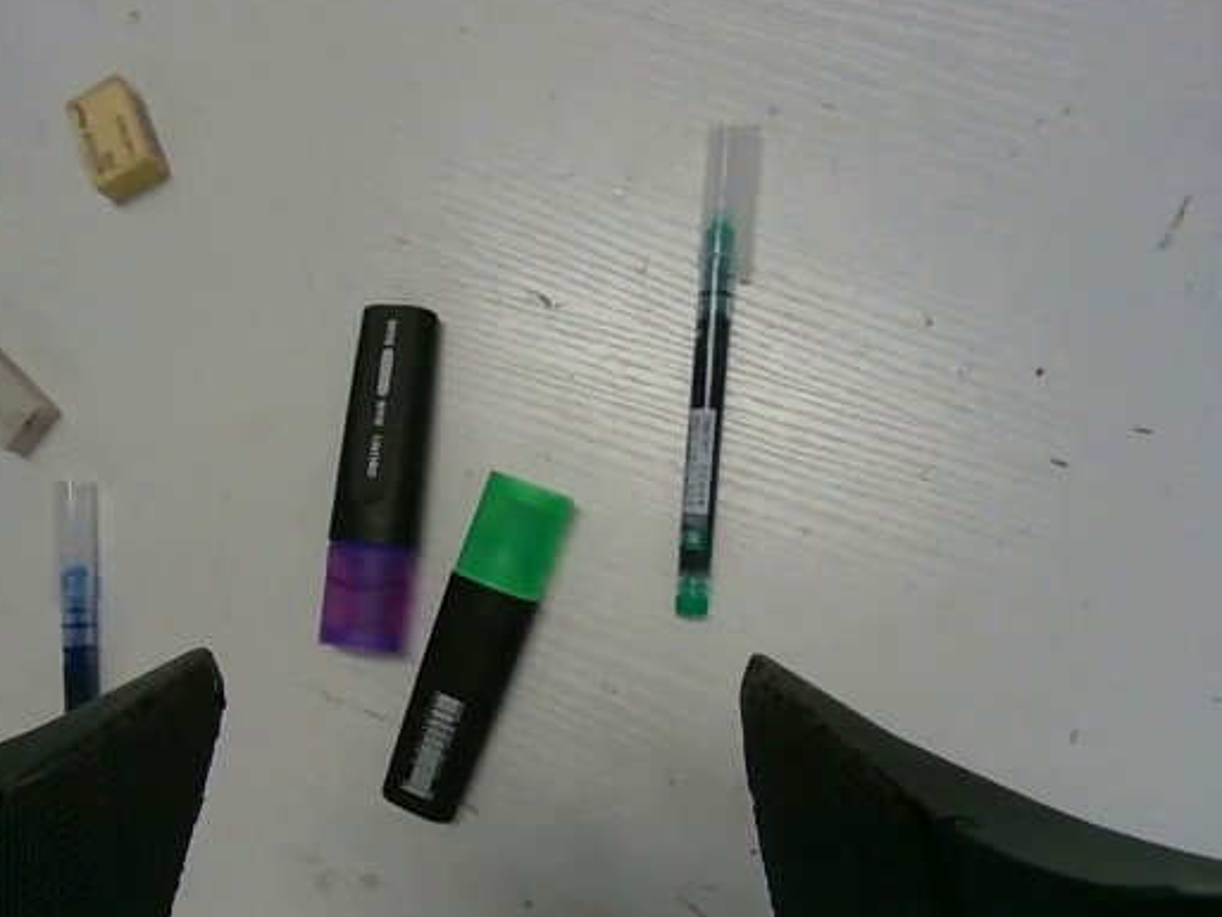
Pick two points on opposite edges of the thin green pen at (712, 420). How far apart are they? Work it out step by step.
True size ≈ 14.3 cm
Endpoints: (698, 616), (735, 127)
Apparent size = √((735 − 698)² + (616 − 127)²) = 490 px
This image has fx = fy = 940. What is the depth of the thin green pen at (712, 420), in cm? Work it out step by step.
Distance = focal length × true size ÷ apparent size = 940 × 14.3 ÷ 490 = 27.4 cm
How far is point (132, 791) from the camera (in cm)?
11.6
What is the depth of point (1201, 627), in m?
0.242
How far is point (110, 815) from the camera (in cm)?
11.0
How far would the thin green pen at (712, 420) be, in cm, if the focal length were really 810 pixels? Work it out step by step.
Distance = focal length × true size ÷ apparent size = 810 × 14.3 ÷ 490 = 23.6 cm
